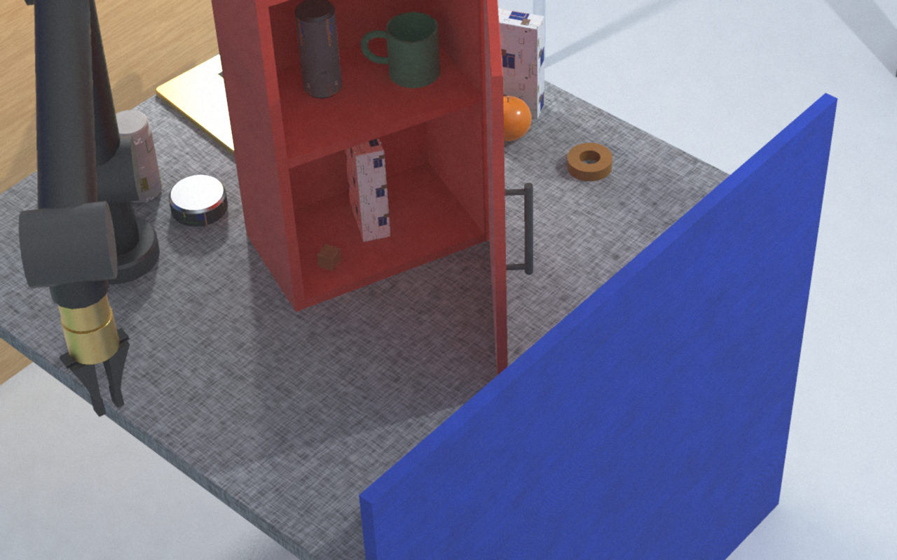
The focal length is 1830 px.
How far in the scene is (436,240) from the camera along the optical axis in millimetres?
2653

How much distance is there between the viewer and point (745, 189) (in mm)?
2440

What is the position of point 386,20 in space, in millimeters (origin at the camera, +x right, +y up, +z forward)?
(-87, 363, 2564)

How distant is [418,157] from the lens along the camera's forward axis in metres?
2.761

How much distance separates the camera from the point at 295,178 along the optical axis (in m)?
2.671

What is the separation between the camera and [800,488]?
3.181 metres

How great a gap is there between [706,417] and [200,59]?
1270 mm

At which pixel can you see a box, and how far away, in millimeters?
(368, 189), 2589 millimeters

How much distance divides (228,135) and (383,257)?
1.252 ft

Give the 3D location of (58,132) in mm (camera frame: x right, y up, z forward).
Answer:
(-464, 175, 2180)

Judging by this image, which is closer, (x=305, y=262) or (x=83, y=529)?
(x=305, y=262)

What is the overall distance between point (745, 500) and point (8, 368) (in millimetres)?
1383

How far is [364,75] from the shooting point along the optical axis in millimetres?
2515

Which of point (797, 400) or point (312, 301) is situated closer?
point (312, 301)

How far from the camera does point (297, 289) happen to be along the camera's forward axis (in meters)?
2.552

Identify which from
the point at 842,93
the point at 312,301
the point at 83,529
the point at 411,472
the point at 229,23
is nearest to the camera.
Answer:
the point at 411,472

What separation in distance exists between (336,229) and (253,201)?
15.0 cm

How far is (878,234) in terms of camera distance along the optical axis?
3.633 metres
